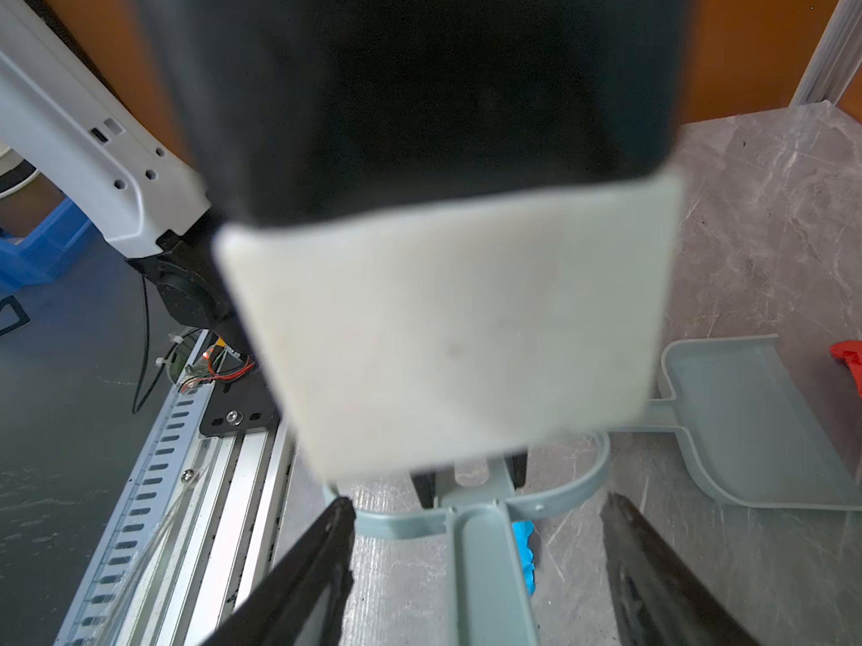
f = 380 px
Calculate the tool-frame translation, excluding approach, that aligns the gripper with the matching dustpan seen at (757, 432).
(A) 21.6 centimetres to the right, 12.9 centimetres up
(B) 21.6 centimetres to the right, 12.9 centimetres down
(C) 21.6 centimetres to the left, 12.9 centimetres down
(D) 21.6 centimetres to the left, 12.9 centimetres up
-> B
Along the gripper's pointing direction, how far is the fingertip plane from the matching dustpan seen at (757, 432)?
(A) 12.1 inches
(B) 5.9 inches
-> B
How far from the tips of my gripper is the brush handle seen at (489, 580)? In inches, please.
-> 0.7 inches
